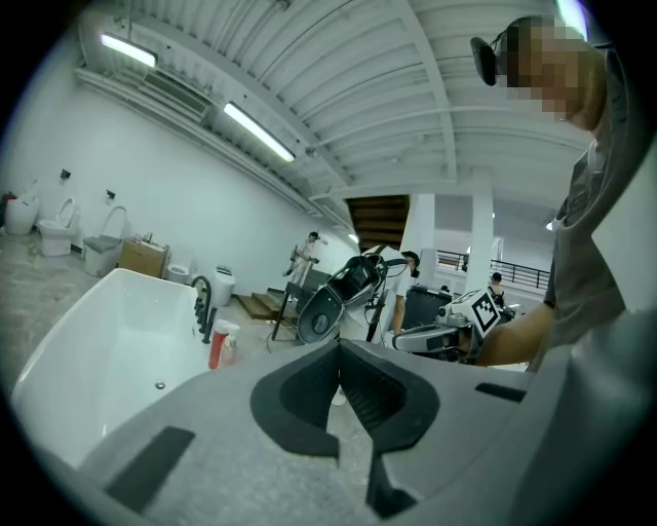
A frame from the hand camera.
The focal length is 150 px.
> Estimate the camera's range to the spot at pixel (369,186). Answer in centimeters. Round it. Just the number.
232
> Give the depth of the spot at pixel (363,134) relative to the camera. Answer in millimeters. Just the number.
1629
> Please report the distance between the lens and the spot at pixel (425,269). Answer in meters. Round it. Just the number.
2.71
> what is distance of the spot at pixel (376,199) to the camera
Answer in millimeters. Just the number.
2702
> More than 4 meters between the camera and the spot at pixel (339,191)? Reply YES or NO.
NO
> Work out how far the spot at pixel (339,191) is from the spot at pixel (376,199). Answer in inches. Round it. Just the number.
28
